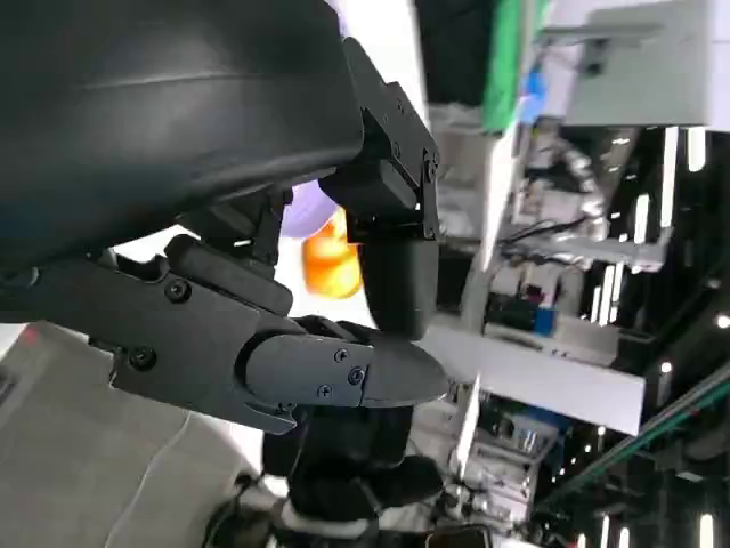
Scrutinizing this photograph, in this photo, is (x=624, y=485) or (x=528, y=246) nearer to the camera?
(x=528, y=246)

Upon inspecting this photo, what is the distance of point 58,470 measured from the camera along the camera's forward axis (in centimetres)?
107.0

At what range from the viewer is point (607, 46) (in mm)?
1409

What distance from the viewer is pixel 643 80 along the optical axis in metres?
1.315

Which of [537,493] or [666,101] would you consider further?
[537,493]

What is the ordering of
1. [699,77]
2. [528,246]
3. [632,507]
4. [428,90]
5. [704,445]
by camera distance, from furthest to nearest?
1. [632,507]
2. [704,445]
3. [528,246]
4. [699,77]
5. [428,90]

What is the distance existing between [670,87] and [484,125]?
66.1cm

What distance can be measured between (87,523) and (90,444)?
22.2cm

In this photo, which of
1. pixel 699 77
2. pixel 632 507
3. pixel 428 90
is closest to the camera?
pixel 428 90

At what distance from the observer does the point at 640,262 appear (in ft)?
8.167

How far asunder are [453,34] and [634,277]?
4815 millimetres

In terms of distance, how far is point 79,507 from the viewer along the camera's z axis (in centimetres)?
113.9

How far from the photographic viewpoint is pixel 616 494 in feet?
14.752

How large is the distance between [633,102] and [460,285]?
1.728m

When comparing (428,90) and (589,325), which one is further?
(589,325)

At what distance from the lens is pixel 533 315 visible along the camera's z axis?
16.770 ft

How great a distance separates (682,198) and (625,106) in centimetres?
370.2

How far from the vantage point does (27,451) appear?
3.254ft

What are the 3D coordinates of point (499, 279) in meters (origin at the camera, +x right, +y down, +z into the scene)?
(1.504, 0.040, 5.294)

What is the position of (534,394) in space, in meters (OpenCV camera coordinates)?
(1.157, 0.844, 3.176)

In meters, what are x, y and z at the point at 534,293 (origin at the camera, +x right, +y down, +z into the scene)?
(1.872, 0.209, 5.150)

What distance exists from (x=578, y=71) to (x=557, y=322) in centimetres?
405.9

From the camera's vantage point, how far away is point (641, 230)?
459.9 cm
